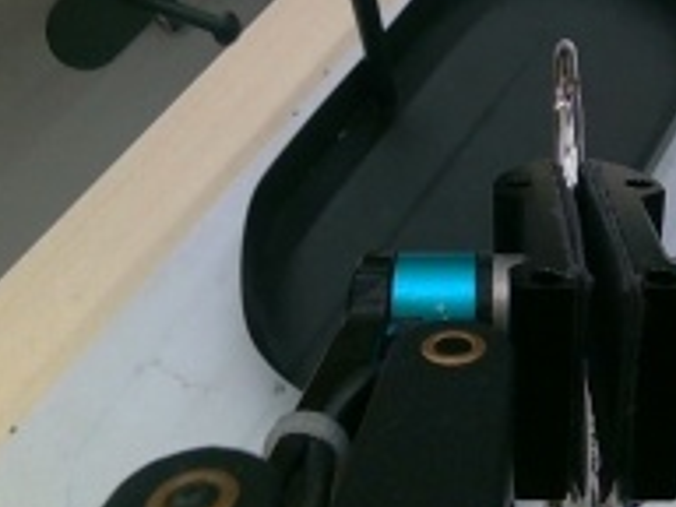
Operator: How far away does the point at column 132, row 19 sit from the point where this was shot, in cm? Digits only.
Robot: 22.8
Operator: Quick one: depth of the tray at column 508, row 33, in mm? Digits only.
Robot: 412
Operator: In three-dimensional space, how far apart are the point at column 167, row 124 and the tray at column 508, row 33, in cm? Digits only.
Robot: 20.5
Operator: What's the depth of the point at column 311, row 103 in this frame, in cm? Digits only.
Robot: 44.0
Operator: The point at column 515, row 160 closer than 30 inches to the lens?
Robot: Yes
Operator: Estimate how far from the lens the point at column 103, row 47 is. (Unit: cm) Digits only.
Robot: 22.6
